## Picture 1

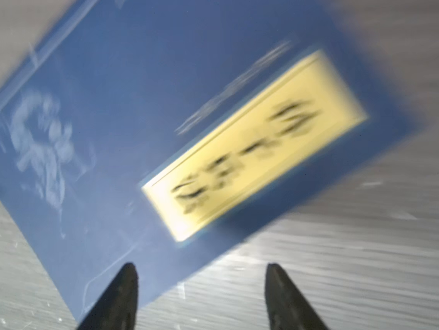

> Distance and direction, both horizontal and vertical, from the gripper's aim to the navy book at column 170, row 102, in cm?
Needs 1.2 centimetres to the left and 4.7 centimetres up to point at the navy book at column 170, row 102.
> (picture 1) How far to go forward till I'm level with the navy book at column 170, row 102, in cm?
Approx. 4.1 centimetres.
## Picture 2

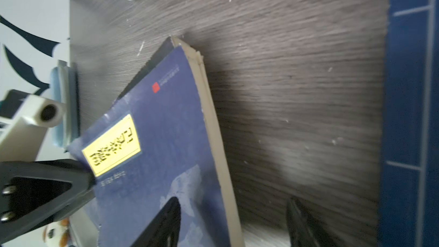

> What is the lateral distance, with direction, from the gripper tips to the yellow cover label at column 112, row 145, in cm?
My estimate is 11.0 centimetres to the left.
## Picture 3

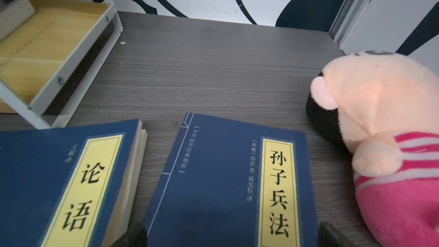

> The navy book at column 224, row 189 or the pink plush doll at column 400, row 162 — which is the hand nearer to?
Closest is the navy book.
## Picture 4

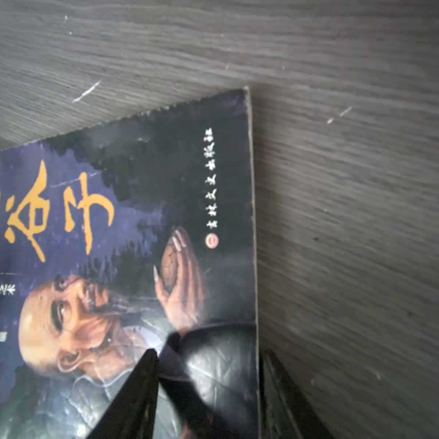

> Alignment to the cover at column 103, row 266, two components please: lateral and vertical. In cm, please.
Shift it 4.7 centimetres to the left and 2.1 centimetres up.
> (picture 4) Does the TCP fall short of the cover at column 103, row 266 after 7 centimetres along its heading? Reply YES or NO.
NO
